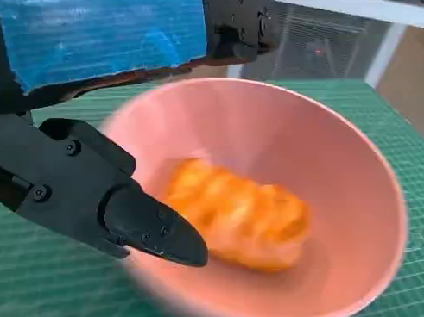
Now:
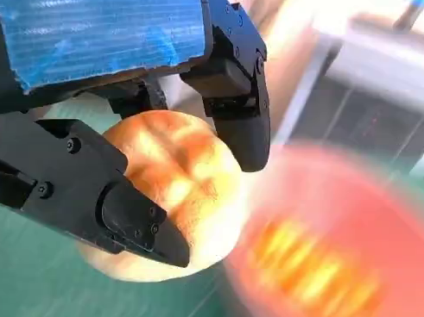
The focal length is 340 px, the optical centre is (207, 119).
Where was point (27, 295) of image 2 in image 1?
out of view
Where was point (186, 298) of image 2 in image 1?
[115, 263]
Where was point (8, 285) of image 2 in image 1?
out of view
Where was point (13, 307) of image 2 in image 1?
out of view
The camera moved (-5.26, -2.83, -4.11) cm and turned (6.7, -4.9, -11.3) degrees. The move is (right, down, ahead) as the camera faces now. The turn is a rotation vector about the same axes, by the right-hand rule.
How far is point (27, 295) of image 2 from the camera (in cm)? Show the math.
Match in image 1: out of view, so can't triangulate
Depth by eye ≈ 25.9 cm
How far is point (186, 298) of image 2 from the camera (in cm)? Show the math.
Match in image 1: (115, 263)
Lens distortion: small
Without the rotation = (115, 263) rotated by (-6.7, 4.9, 11.3) degrees = (110, 289)
Shift in x = 110 - 186 = -76 px
Pixels from centre = 110 - 207 = -97 px
Depth = (focal length · move right - pixels from centre · move ahead) / shift = (340 · (-5.26) - (-97) · (-4.11)) / (-76) = (-1788.4 - 398.67) / (-76) = -2187.07 / (-76) = 28.8 cm
